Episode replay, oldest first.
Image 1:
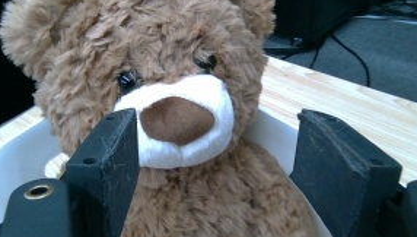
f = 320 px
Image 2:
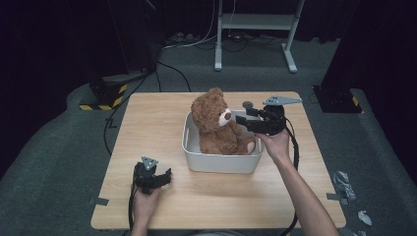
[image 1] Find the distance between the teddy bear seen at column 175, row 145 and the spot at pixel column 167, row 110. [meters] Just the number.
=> 0.017
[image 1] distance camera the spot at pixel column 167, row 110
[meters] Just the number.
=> 0.140
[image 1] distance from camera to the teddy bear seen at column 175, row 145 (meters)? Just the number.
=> 0.145
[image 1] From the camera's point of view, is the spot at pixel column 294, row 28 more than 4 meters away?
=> no
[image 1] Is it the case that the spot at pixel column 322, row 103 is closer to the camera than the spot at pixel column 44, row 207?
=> no
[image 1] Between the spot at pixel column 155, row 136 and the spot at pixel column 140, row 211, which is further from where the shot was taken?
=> spot at pixel column 140, row 211
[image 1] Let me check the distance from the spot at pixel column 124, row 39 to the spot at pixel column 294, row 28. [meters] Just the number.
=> 1.548
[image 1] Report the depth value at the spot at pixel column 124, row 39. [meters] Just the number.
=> 0.147
